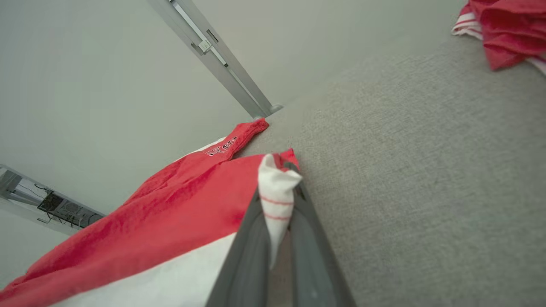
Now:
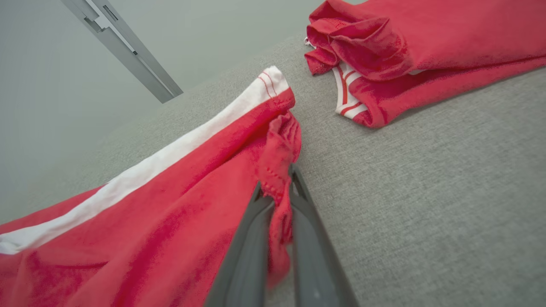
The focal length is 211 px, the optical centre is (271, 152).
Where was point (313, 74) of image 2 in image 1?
[495, 68]
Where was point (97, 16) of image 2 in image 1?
[201, 41]
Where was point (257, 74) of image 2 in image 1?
[393, 76]
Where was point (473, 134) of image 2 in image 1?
out of view
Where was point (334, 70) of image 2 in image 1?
[532, 61]
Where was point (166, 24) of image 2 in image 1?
[259, 40]
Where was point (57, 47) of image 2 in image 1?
[168, 72]
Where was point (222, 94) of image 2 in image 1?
[350, 103]
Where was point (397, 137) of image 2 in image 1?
out of view
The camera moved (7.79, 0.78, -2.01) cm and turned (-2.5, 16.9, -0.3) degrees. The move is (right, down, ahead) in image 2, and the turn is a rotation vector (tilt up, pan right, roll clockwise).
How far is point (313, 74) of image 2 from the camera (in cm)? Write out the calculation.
Match in image 1: (495, 68)
Lens distortion: too large to triangulate
Estimated depth ~ 20.8 cm
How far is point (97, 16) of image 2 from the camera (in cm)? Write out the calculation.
Match in image 1: (201, 41)
Lens distortion: too large to triangulate
Estimated depth ~ 46.0 cm
